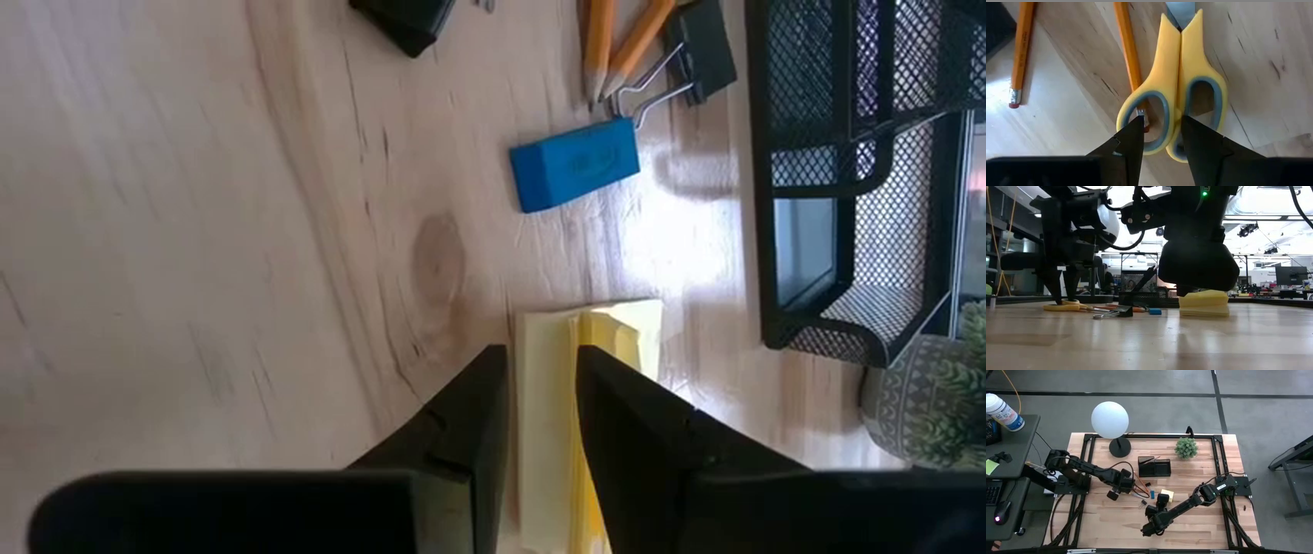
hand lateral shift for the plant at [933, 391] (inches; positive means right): 10.4
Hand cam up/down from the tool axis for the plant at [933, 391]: down
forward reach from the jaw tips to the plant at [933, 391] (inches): 7.0
